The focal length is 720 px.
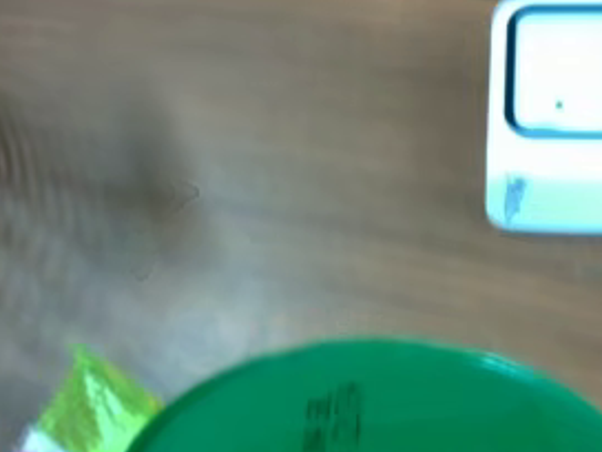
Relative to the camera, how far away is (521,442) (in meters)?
0.08

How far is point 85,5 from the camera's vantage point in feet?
2.11

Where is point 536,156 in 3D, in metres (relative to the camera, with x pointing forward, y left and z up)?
(0.396, -0.134, 0.039)

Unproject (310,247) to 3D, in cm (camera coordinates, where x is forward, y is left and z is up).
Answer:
(46.5, -0.8, -1.4)

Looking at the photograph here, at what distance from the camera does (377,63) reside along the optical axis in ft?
1.78

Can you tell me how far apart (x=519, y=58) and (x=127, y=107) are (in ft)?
0.98

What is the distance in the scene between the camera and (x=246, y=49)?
576mm

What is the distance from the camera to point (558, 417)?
0.287 feet

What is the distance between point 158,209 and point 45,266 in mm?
83

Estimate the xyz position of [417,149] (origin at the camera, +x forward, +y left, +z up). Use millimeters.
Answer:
(491, -81, 52)

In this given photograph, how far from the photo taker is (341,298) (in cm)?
44.0

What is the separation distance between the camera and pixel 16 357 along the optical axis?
465 mm

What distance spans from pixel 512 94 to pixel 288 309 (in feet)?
0.60

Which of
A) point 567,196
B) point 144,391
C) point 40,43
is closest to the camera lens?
point 567,196

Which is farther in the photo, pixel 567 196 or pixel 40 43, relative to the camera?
pixel 40 43

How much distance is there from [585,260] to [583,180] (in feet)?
0.19

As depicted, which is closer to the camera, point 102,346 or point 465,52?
point 102,346

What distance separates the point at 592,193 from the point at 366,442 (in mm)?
353

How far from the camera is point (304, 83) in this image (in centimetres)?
54.5

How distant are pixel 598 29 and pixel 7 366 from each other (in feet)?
1.34

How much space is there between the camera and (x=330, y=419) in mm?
89

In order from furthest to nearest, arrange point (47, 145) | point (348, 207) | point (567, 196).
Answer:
1. point (47, 145)
2. point (348, 207)
3. point (567, 196)

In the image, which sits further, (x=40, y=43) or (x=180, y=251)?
(x=40, y=43)
